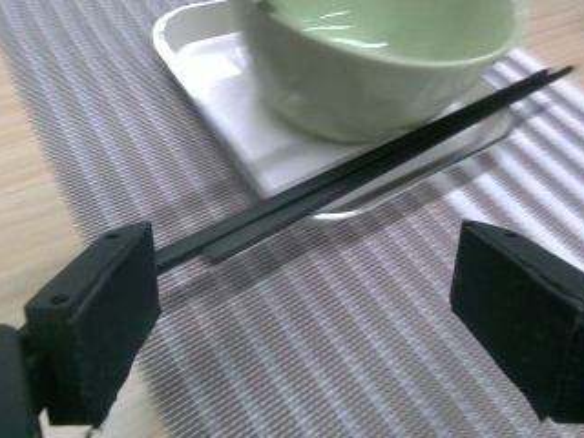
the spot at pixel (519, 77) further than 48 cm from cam Nope.
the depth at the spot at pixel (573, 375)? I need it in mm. It's roughly 66 mm from the lens.
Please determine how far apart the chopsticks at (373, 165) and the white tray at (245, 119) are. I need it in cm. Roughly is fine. approx 7 cm
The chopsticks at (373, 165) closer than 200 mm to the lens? Yep.
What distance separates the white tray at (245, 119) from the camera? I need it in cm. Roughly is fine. That's 20 cm.
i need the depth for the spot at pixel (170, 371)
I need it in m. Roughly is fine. The camera is 0.13 m from the spot at pixel (170, 371).
